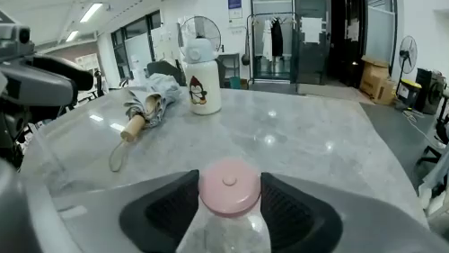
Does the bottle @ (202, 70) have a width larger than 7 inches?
No
